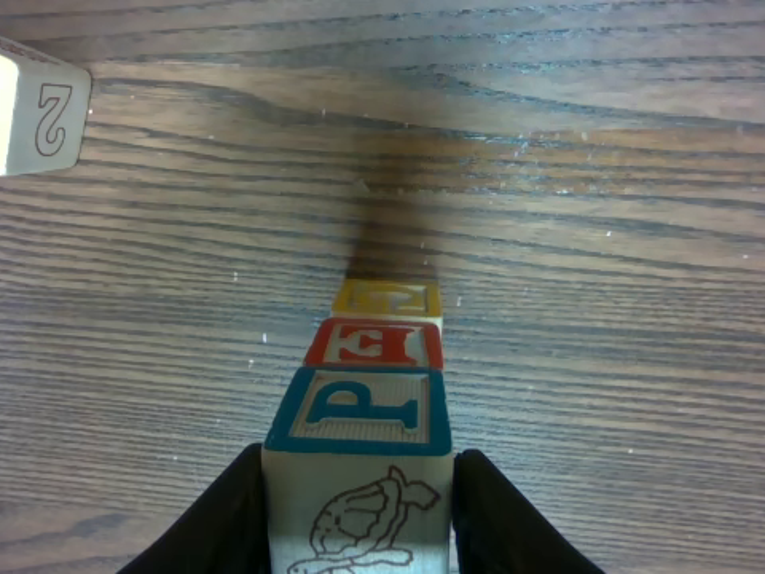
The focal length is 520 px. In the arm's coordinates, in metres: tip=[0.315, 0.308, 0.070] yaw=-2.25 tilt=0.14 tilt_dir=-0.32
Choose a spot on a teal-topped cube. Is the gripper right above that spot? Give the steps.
Teal-topped cube: at (356, 408)
Going straight down, the gripper lands at: (376, 474)
Offset right in the image ≈ -0.003 m
Offset up in the image ≈ 0.014 m
Image right, in the arm's axes = (cos(yaw), sin(yaw)) = (cos(-2.25), sin(-2.25)) = (-0.628, -0.778)
Image up, in the arm's axes = (-sin(yaw), cos(yaw)) = (0.778, -0.628)
Move = offset right · image right + offset up · image up = -0.003 · (-0.628, -0.778) + 0.014 · (0.778, -0.628) = (0.013, -0.006) m
New position = tip + move = (0.315, 0.308) + (0.013, -0.006) = (0.328, 0.302) m
Distance to move = √(0.013² + (-0.006)²) = 0.014 m
Lined up (within 0.02 m)? 0.014 < 0.02, so yes
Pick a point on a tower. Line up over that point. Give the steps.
Tower: at (373, 342)
Going straight down, the gripper lands at: (376, 474)
Offset right in the image ≈ -0.002 m
Offset up in the image ≈ 0.014 m
Image right, in the arm's axes = (cos(yaw), sin(yaw)) = (cos(-2.25), sin(-2.25)) = (-0.628, -0.778)
Image up, in the arm's axes = (-sin(yaw), cos(yaw)) = (0.778, -0.628)
Move = offset right · image right + offset up · image up = -0.002 · (-0.628, -0.778) + 0.014 · (0.778, -0.628) = (0.012, -0.007) m
New position = tip + move = (0.315, 0.308) + (0.012, -0.007) = (0.327, 0.301) m
Distance to move = √(0.012² + (-0.007)²) = 0.014 m
Already lined up (within 0.02 m)? 0.014 < 0.02, so yes
